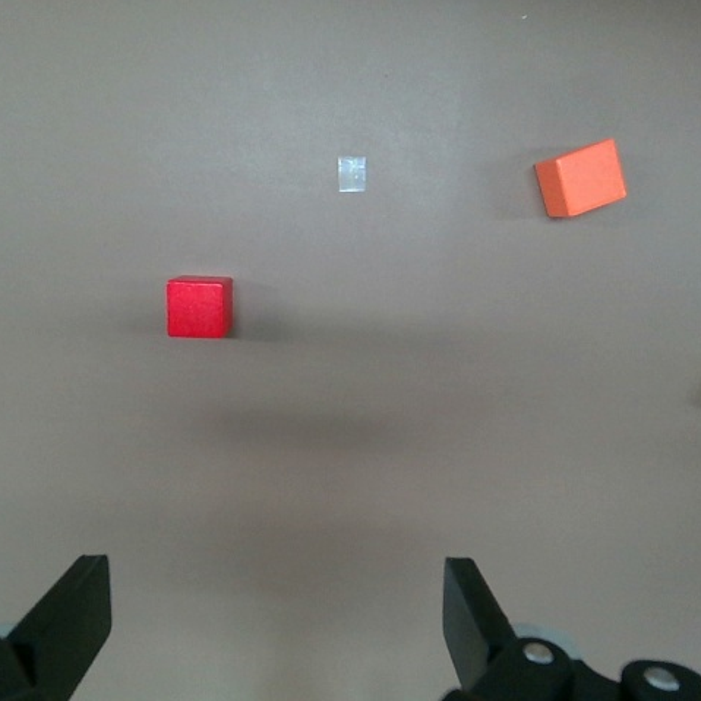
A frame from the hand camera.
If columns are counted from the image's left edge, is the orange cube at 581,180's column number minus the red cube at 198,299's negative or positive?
positive
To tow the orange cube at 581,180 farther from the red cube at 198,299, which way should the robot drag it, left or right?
right
